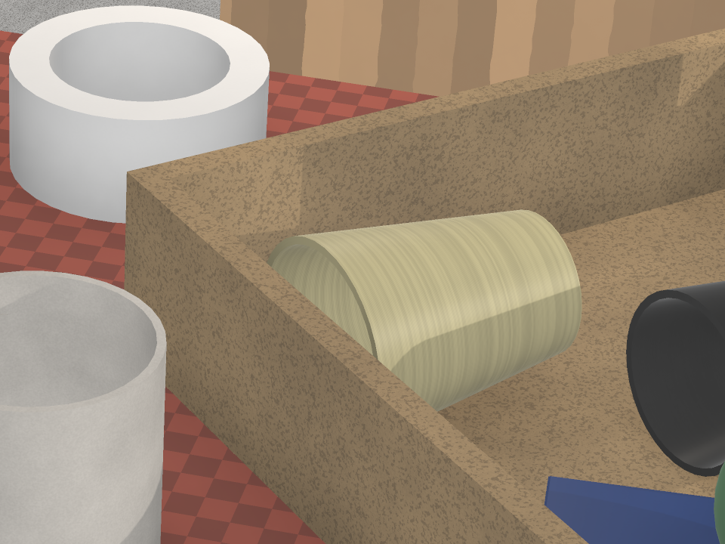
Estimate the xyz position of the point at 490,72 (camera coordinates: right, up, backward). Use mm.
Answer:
(118, 183, -2494)

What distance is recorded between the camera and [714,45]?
3.685 ft

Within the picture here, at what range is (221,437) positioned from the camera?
3.220 feet

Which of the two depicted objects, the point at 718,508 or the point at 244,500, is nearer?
the point at 718,508

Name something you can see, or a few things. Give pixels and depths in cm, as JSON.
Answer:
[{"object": "cup", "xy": [444, 296], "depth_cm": 94.9}]

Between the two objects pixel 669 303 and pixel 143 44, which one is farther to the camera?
pixel 143 44

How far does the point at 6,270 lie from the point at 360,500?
0.237 metres

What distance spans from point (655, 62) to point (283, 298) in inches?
9.95

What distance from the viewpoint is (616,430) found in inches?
39.35

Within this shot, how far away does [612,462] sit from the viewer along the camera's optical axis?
0.981 meters

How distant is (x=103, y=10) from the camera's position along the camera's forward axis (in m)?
1.180

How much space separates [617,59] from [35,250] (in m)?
0.249

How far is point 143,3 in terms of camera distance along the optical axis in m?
3.419

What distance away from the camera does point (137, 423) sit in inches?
33.39

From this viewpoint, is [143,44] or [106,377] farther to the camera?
[143,44]

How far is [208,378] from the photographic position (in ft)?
3.215

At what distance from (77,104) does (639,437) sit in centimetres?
27.4

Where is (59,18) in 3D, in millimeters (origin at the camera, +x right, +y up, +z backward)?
(-131, 109, -1170)
